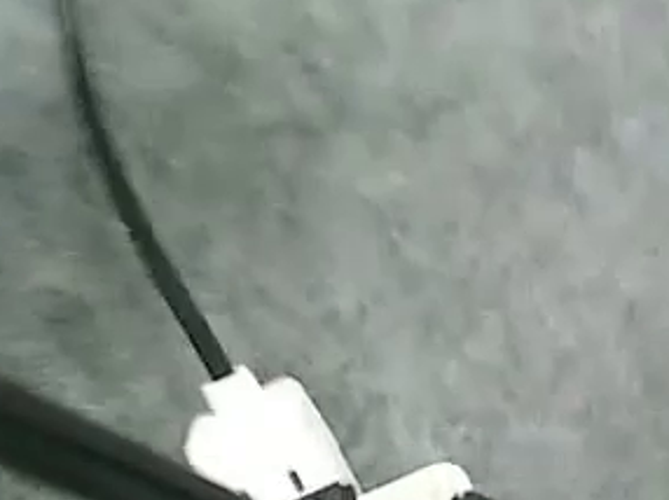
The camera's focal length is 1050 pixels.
<question>From where this photo was taken, how far away is point 50,389, in mm?</question>
<answer>264 millimetres.</answer>
<question>Estimate how far point 157,309 lies from point 578,295 in the physical scene. Answer in mm.</question>
<answer>108 millimetres.</answer>
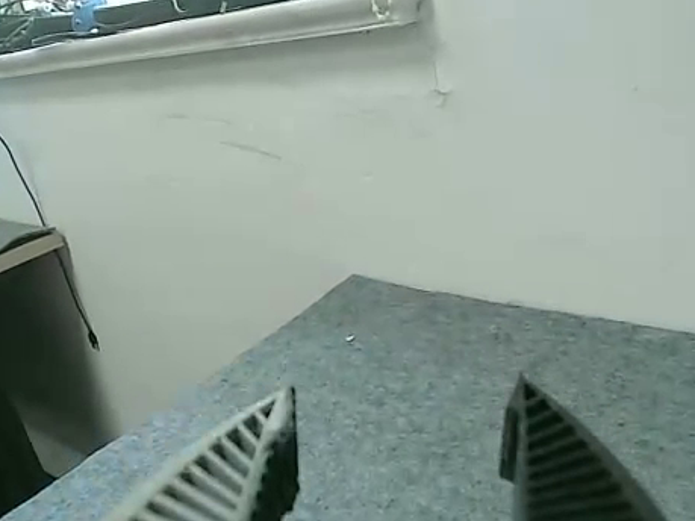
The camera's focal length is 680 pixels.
<question>From where this photo was taken, how far away is the white wall seen at 615,118, in mm?</question>
<answer>494 millimetres.</answer>
<question>Estimate how far point 62,74 lies from the white wall seen at 615,118 in the physical scene. Answer in mm.</question>
<answer>713 millimetres.</answer>
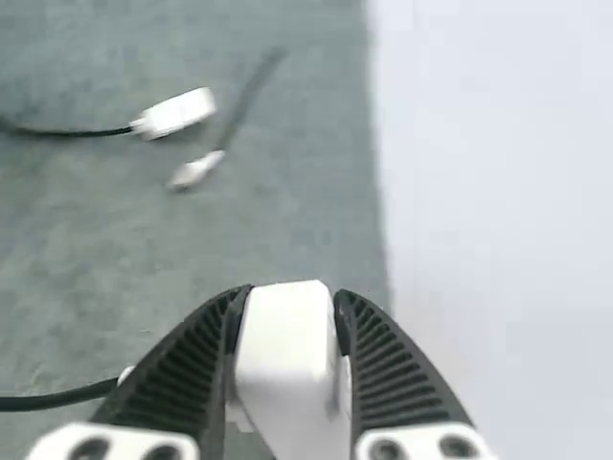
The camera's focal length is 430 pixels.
<question>From where this photo was taken, how far away is the longer white connector seen at 176,112, in mm?</question>
<answer>323 millimetres.</answer>
<question>Estimate how far the longer white connector seen at 176,112 lies from the small white plug seen at 196,172 in the physical scene. Answer in mm.</question>
<answer>55 millimetres.</answer>
